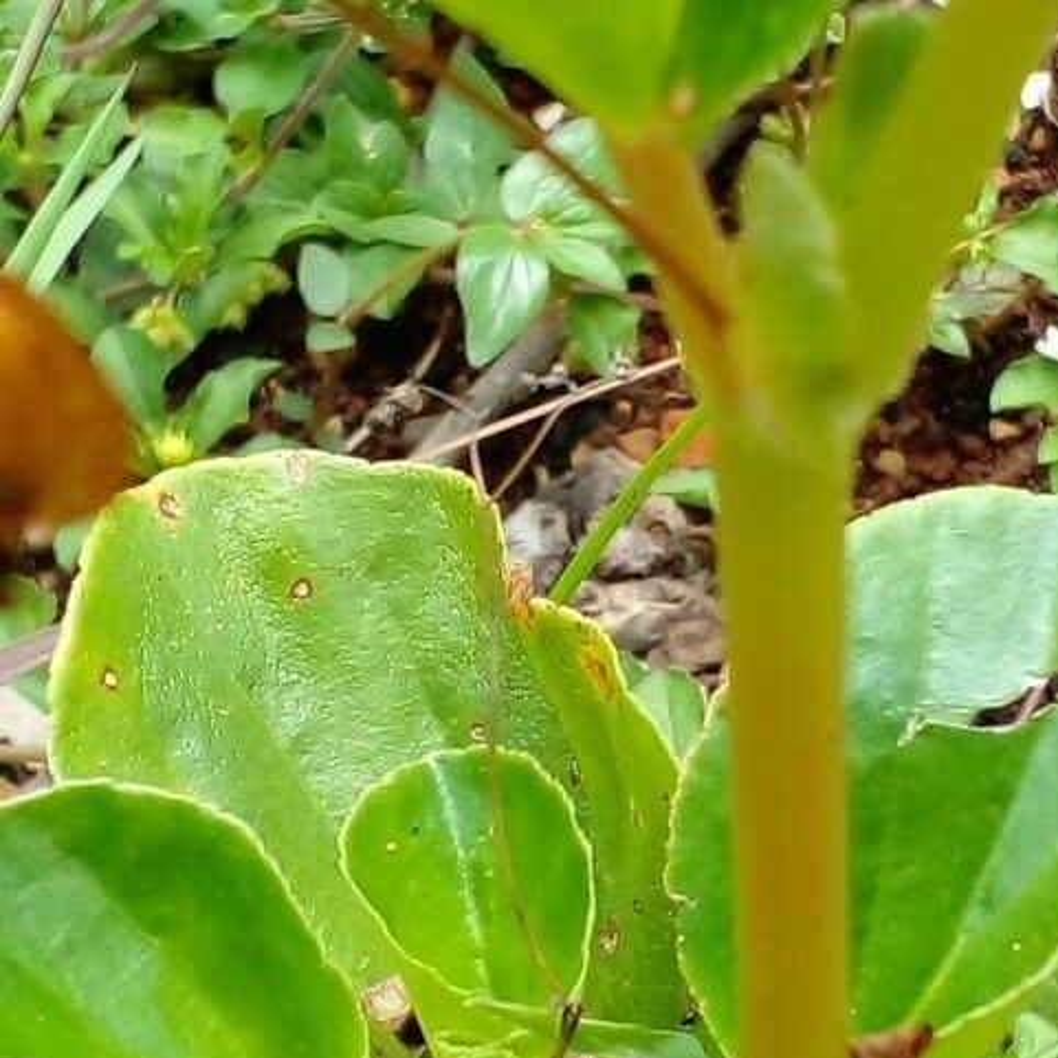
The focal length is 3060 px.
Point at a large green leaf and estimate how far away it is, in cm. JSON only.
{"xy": [960, 790], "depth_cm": 37.8}
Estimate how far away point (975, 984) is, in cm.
36.4
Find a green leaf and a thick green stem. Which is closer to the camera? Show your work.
Green leaf: at (355, 682), depth ≈ 43.0 cm
Thick green stem: at (773, 755), depth ≈ 29.2 cm
Compare the depths: 29.2 < 43.0
Closer to the camera: thick green stem
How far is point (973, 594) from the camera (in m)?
0.41
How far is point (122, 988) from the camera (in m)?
0.38
